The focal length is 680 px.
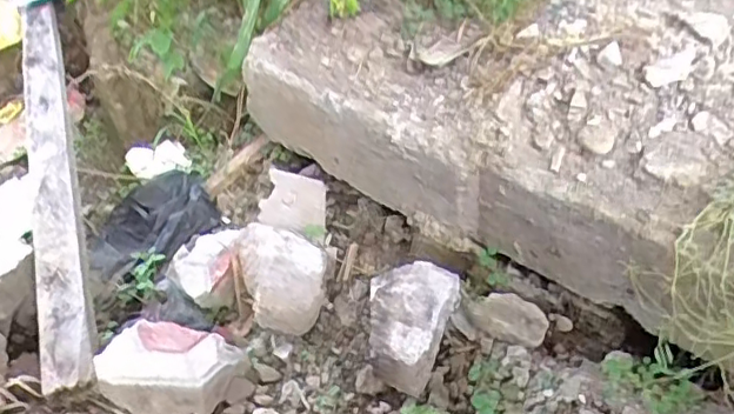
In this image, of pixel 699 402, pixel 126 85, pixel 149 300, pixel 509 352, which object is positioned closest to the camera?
pixel 699 402

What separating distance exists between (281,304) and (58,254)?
0.319 meters

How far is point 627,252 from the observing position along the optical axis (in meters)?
0.703

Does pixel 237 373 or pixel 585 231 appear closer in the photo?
pixel 585 231

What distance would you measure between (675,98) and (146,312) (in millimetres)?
722

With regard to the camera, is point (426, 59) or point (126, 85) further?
point (126, 85)

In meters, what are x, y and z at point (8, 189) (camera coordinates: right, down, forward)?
(-0.652, -0.031, 1.241)

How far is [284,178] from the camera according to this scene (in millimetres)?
1005

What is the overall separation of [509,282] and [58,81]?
83.0 cm

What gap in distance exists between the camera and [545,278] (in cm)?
83.1

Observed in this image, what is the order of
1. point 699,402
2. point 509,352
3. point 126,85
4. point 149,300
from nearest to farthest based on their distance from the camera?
point 699,402 < point 509,352 < point 149,300 < point 126,85

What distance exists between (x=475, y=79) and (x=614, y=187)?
205 millimetres

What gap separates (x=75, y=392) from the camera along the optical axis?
0.805 meters

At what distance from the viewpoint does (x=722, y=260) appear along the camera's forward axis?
64.3cm

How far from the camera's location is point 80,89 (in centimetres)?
135.9

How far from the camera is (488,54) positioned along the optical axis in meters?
0.817

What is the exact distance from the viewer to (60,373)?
81.2cm

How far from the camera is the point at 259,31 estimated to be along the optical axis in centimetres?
98.0

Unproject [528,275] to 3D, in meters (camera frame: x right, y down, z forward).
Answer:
(0.203, 0.086, 0.856)

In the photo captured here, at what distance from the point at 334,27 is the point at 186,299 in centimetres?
41.7

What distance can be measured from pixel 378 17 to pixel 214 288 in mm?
423

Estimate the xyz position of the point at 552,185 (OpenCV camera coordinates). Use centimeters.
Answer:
(20.0, -2.4, 73.8)
